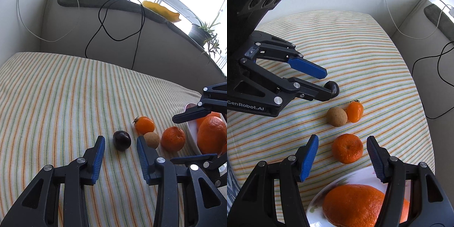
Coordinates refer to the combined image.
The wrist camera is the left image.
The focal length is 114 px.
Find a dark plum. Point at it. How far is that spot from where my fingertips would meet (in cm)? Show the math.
Where the fingertips would meet: at (120, 139), depth ≈ 13.1 cm
Dark plum: at (121, 140), depth ≈ 12.0 cm
Ahead = object depth - fingertip depth = 12.0 - 13.1 = -1.1 cm
Right of the fingertips ≈ 0.1 cm
Down from the fingertips ≈ -0.1 cm
Straight-line distance = √(ahead² + right² + down²) = √((-1.1)² + 0.1² + (-0.1)²) = 1.1 cm
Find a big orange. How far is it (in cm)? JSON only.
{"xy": [212, 135], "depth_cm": 12.4}
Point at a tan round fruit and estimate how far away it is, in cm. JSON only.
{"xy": [152, 140], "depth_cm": 13.3}
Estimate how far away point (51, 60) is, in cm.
18.5
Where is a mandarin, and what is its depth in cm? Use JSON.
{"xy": [173, 139], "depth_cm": 14.0}
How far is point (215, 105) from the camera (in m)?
0.10
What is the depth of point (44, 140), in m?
0.10
